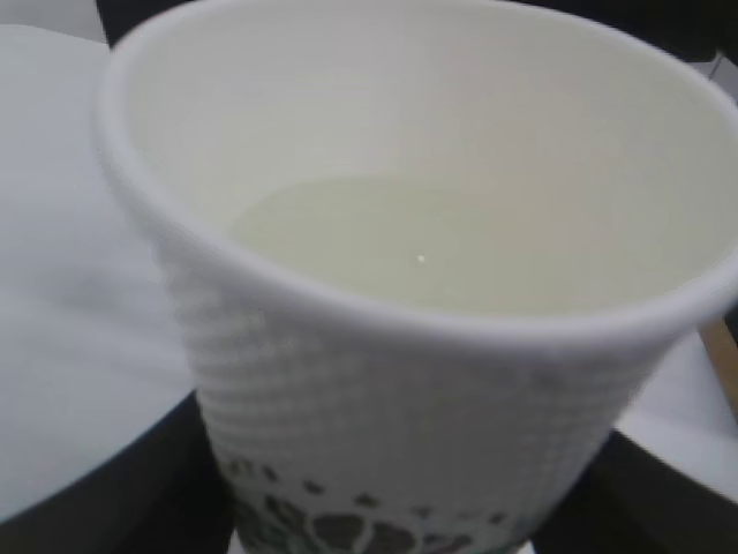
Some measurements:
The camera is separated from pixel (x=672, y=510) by 6.8 cm.
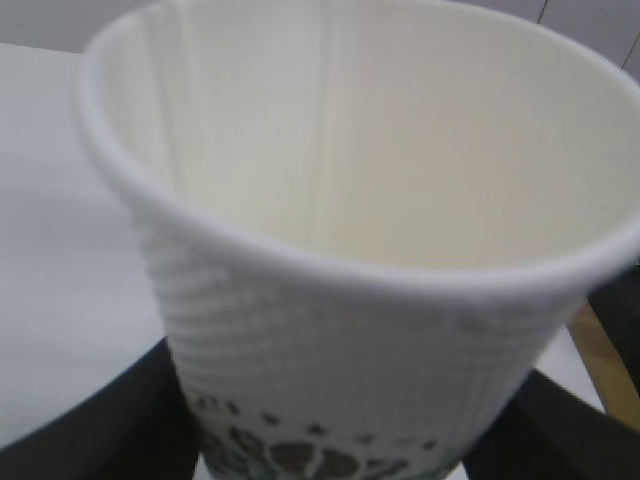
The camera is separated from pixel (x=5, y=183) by 24.9 cm.
